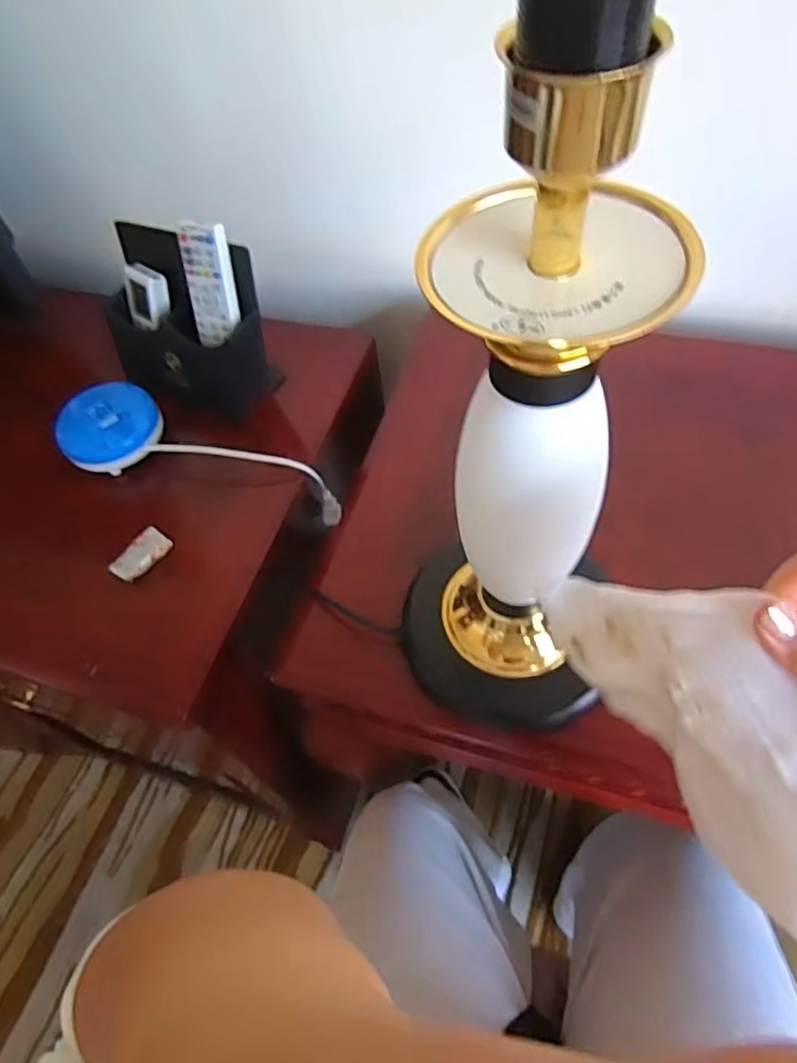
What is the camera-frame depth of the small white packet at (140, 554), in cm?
61.3
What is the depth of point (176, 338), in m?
0.62
